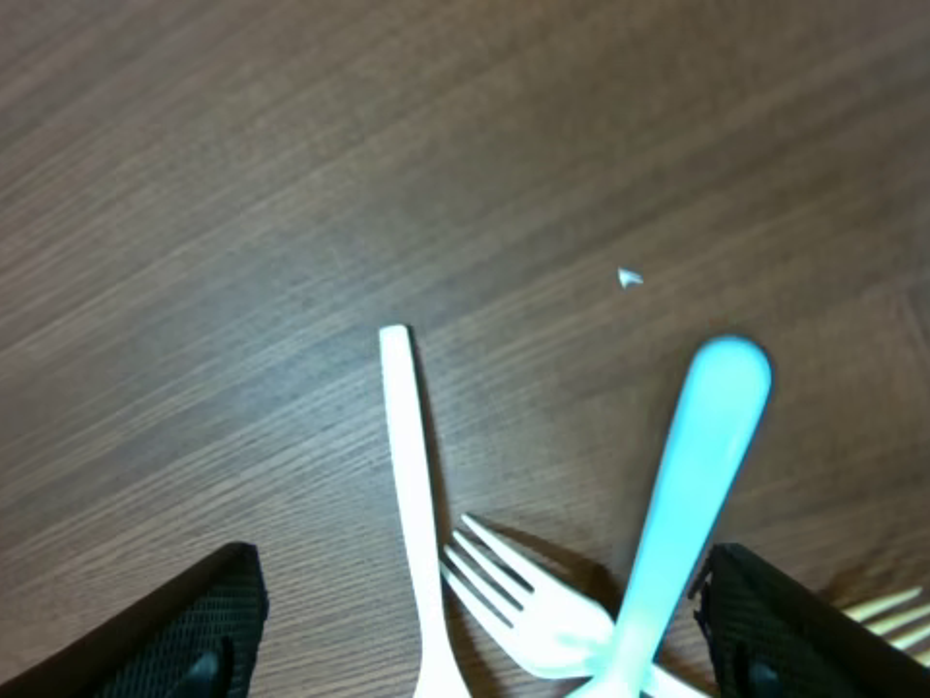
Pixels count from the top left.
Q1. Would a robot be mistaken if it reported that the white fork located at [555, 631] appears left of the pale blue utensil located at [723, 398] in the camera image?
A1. no

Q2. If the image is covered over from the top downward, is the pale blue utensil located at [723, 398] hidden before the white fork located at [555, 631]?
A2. yes

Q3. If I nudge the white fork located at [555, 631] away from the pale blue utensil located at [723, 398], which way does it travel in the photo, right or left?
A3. left

